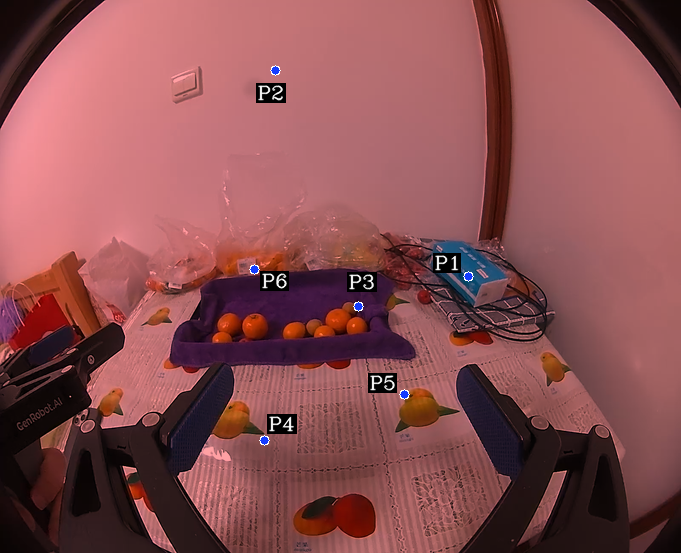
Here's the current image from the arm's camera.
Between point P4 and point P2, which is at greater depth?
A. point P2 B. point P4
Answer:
A
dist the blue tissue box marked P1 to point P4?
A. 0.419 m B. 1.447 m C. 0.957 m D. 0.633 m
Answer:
A
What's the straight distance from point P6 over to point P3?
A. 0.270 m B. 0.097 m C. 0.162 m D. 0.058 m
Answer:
A
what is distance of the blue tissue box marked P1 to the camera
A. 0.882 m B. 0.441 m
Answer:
B
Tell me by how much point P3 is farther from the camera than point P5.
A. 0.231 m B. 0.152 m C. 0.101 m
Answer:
B
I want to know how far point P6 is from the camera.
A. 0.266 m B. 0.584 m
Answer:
B
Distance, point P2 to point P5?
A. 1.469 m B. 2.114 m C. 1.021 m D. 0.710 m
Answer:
D
